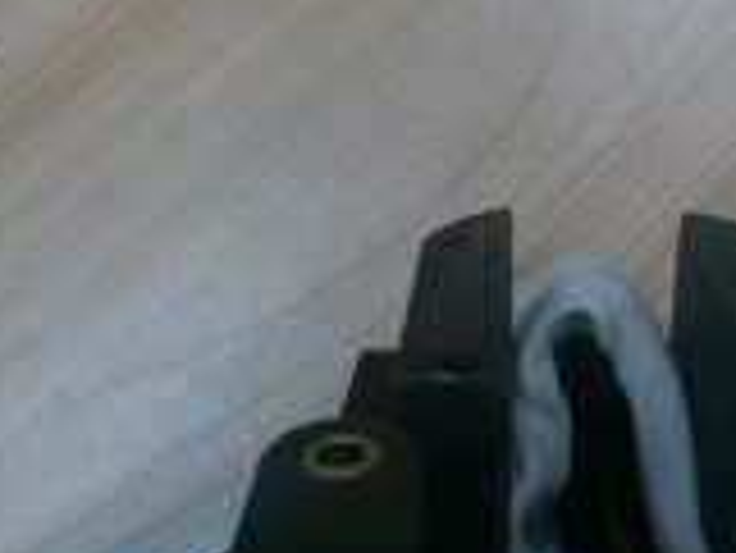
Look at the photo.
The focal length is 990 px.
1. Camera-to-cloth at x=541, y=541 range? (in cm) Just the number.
11.2
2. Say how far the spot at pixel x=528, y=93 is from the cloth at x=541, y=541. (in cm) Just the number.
6.9
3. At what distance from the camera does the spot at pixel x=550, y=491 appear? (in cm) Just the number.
11.0
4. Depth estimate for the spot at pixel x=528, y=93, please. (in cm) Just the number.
14.9
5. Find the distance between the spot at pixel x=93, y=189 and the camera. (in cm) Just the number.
16.0
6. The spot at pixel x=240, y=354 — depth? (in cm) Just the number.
14.8
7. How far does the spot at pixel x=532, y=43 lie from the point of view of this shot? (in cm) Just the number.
15.0
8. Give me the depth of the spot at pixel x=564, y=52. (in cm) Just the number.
14.9
